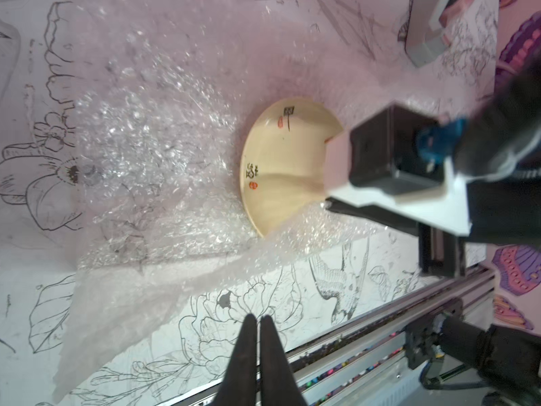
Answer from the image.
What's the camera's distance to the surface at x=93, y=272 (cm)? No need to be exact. It's roughly 16 centimeters from the lens.
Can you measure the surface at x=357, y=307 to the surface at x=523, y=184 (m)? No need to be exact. Roughly 0.24 meters.
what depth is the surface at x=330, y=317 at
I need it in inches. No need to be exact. Depth: 12 inches.
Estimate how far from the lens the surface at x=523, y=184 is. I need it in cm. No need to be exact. 14 centimeters or so.
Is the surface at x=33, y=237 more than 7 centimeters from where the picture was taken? yes
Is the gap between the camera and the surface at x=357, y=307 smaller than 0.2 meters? no
